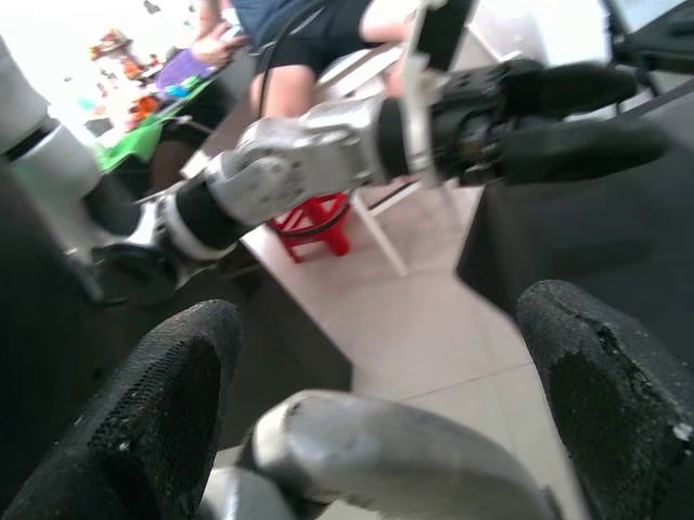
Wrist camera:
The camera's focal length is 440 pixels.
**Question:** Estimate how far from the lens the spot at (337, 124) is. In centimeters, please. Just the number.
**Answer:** 25

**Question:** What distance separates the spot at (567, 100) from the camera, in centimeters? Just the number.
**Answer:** 25

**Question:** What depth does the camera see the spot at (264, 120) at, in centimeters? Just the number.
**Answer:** 28

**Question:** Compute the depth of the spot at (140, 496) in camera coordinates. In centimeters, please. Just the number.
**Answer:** 6

